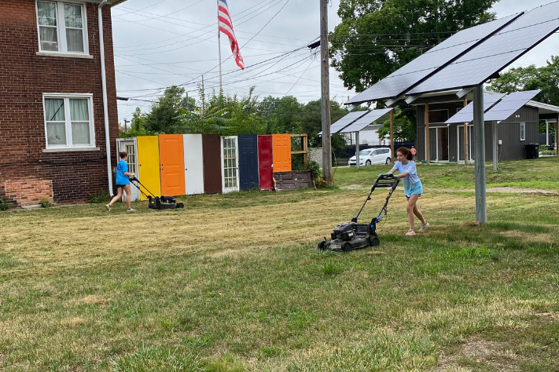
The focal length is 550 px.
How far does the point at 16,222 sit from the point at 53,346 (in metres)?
10.0

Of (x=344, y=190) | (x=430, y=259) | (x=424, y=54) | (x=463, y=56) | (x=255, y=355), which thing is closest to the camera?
(x=255, y=355)

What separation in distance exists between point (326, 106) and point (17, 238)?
13653 millimetres

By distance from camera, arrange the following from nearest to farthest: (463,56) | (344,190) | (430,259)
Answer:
(430,259) → (463,56) → (344,190)

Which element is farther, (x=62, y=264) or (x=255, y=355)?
(x=62, y=264)

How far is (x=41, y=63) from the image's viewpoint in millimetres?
17127

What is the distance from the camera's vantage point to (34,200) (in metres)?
17.2

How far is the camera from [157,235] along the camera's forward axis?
36.1ft

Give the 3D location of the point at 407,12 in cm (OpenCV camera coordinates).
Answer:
(1069, -1456, 4581)

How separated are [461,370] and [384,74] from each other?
4533 cm

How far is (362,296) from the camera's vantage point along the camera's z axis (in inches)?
231

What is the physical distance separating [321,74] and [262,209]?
27.0 ft

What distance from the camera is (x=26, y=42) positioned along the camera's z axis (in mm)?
16813

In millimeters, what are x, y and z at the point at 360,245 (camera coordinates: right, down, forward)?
(1234, 904, 8480)

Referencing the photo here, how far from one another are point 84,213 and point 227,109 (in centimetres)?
1535

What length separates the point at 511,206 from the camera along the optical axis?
1394 cm

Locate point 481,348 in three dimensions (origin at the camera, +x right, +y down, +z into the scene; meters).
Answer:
(1.57, 1.26, 4.39)

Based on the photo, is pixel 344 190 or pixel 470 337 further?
pixel 344 190

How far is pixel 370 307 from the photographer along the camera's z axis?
5.50 m

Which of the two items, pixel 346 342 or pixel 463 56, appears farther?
pixel 463 56

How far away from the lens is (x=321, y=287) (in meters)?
6.30

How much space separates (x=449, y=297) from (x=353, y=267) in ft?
5.59

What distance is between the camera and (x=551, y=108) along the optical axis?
39.0 m
